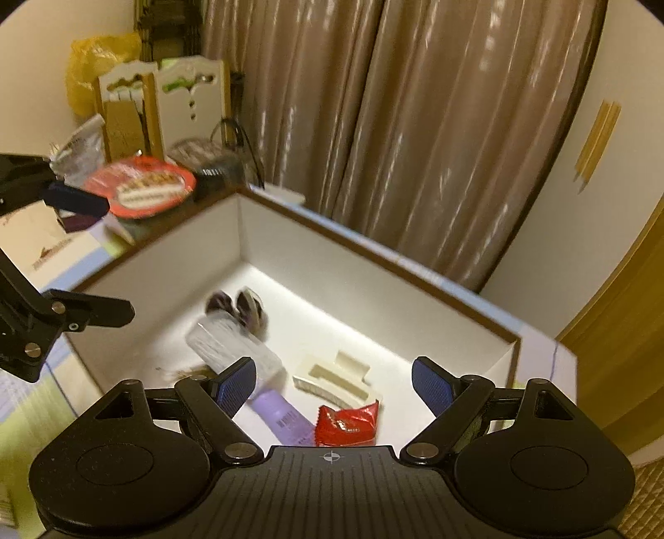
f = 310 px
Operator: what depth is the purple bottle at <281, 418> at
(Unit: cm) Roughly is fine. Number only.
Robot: 25
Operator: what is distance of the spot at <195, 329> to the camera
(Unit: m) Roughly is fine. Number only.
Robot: 0.27
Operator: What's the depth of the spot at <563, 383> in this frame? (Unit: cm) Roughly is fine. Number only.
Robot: 34
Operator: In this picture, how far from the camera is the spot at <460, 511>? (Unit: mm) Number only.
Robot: 38
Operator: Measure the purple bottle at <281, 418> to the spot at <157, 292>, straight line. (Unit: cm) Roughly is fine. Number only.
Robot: 19
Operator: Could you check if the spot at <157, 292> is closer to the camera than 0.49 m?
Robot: yep
